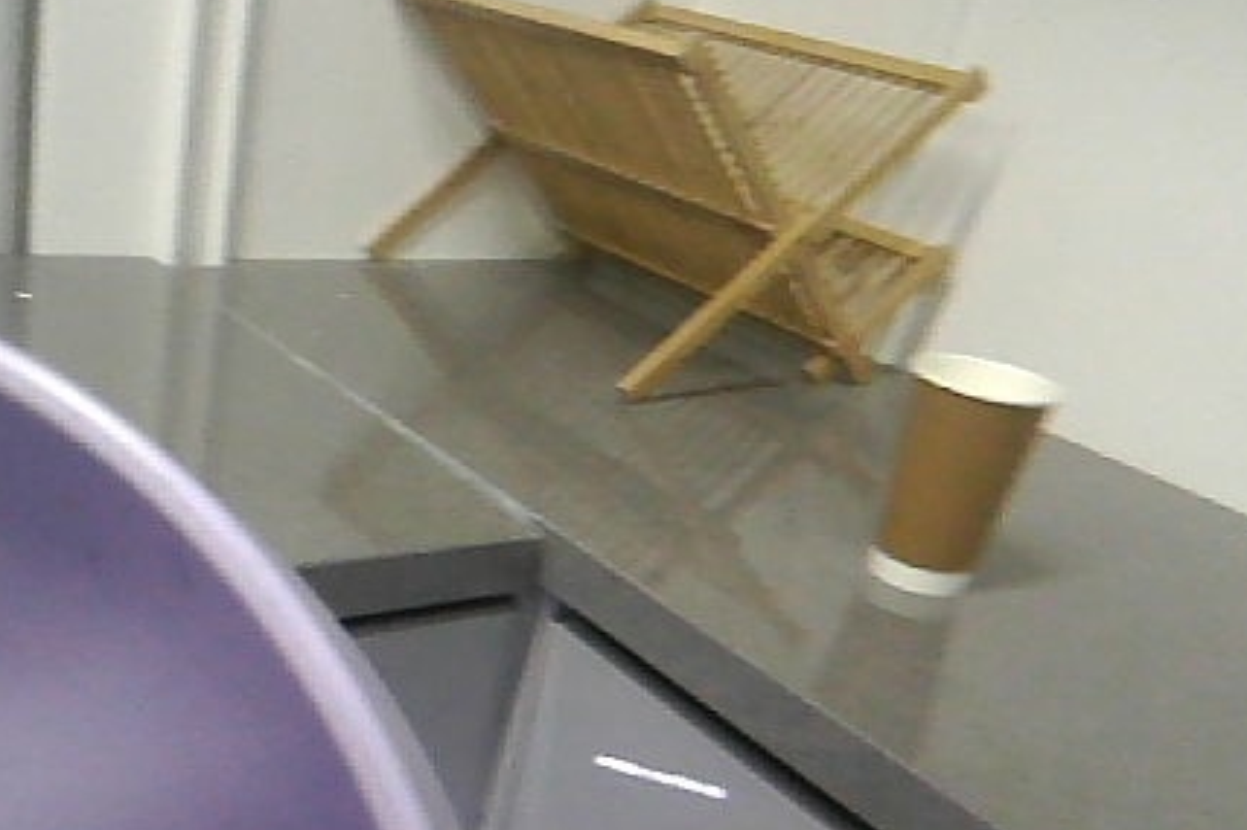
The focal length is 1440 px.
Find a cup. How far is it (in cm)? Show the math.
Location: (980, 412)
Opposite edges: (938, 595), (990, 362)
Span in pixels = sqrt((990 - 938)^2 + (595 - 362)^2) = 239 px
Real span ≈ 14.7 cm
Distance = focal length * real span / span in pixels = 1440 * 14.7 / 239 = 88.6 cm
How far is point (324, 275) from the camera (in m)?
1.373
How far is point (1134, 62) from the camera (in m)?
1.179
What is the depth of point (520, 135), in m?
1.410
